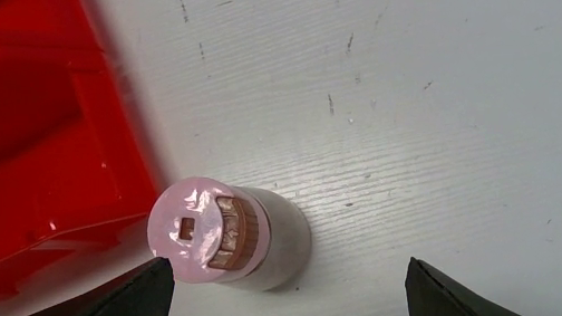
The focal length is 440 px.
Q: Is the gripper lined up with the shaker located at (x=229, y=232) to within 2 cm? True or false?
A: False
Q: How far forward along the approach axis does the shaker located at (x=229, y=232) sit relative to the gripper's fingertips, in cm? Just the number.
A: 3.1
